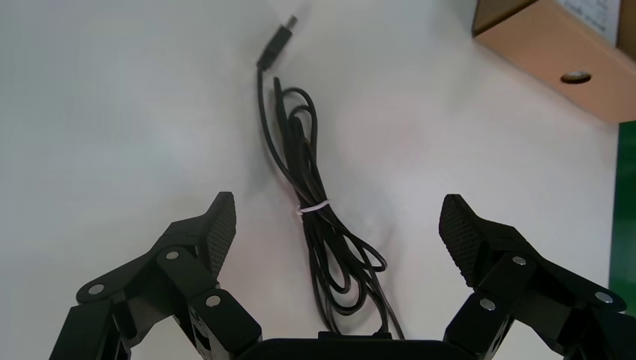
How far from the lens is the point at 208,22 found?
192mm

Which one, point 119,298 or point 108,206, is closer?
point 119,298

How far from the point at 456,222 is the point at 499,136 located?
0.502 ft

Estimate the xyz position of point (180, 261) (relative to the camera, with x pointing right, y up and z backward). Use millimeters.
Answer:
(-41, -23, -95)

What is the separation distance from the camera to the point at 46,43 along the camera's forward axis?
166 mm

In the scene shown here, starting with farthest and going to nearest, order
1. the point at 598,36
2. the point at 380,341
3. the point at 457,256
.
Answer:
the point at 598,36
the point at 457,256
the point at 380,341

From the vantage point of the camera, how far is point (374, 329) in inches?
8.11

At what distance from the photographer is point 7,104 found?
15.9 centimetres

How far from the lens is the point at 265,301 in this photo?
0.188 meters

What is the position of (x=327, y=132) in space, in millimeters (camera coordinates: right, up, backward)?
(5, 33, -208)

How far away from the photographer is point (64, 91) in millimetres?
166

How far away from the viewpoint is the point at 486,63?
256 mm

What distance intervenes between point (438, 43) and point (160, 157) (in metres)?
0.207

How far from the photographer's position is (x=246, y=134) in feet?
0.632

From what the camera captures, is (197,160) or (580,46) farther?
(580,46)

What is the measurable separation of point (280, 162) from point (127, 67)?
0.319 ft

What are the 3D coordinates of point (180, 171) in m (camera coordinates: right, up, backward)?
(-0.077, 0.007, -0.180)

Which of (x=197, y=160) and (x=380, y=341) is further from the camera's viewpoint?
(x=197, y=160)

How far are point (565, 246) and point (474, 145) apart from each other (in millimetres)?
119

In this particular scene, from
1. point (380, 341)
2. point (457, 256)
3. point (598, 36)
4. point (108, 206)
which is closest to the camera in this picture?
point (380, 341)

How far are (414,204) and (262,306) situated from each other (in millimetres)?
118

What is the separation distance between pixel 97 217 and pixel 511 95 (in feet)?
0.976

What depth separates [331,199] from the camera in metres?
0.204
